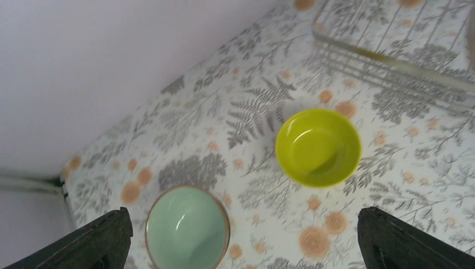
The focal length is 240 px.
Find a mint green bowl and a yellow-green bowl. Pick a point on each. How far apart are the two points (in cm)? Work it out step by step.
Mint green bowl: at (187, 229), depth ≈ 35.4 cm
Yellow-green bowl: at (317, 142), depth ≈ 37.1 cm
Difference across the image ≈ 23.3 cm
Depth difference = 37.1 − 35.4 = 1.7 cm
Straight-line distance = √(difference across the image² + depth difference²) = √(23.3² + 1.7²) = 23.4 cm
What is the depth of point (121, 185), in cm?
45.4
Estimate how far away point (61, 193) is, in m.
0.53
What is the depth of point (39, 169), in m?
0.48
